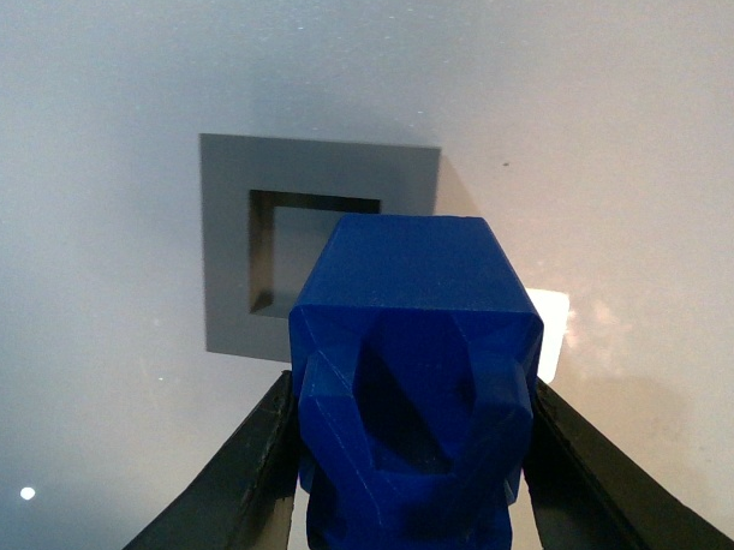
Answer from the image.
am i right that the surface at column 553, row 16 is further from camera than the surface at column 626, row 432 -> nope
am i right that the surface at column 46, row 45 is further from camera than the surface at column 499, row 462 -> yep
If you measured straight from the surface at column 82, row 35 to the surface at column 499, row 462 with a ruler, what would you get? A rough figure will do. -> about 0.29 metres
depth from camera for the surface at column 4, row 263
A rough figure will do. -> about 0.29 metres
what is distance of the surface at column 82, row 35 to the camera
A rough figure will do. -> about 0.25 metres
